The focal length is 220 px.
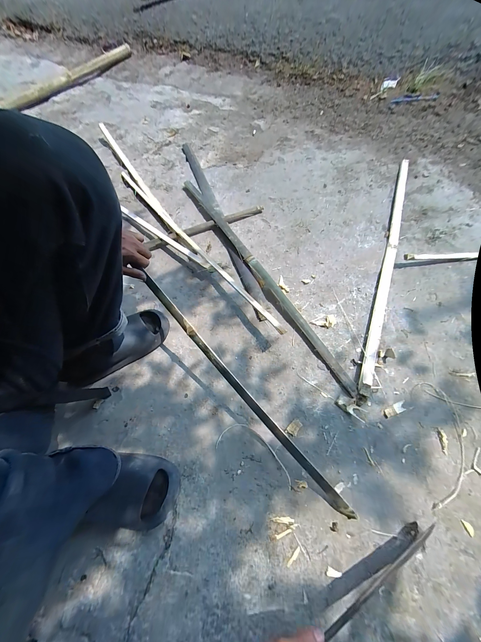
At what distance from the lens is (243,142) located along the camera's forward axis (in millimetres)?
1077

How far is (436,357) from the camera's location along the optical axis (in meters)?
0.563

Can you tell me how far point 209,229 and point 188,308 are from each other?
1.039ft

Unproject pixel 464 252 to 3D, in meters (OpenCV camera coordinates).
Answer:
(0.720, -0.218, 0.701)

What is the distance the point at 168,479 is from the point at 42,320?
36.9cm

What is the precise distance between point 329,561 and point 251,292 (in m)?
0.604

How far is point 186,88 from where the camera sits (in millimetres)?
1427

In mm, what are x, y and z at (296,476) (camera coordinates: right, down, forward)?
(120, 334, 470)

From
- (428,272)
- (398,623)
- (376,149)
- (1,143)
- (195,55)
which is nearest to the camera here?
(1,143)

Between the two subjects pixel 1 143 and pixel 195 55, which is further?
pixel 195 55

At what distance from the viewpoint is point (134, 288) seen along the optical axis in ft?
2.292

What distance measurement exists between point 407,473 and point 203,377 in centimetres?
49.1

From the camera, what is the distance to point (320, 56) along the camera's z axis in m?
1.248

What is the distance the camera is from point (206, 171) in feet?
3.064

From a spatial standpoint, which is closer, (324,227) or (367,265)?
(367,265)

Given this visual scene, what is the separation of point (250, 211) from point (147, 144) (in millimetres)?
736

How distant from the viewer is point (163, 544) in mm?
425

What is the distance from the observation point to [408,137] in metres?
0.999

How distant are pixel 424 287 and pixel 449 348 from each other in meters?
0.193

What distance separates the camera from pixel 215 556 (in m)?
0.413

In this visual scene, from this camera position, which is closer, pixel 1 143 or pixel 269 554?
pixel 1 143

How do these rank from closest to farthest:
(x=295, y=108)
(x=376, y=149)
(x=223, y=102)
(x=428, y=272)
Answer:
(x=428, y=272) < (x=376, y=149) < (x=295, y=108) < (x=223, y=102)

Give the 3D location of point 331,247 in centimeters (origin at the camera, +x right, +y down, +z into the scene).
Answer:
(30.4, -24.6, 72.9)
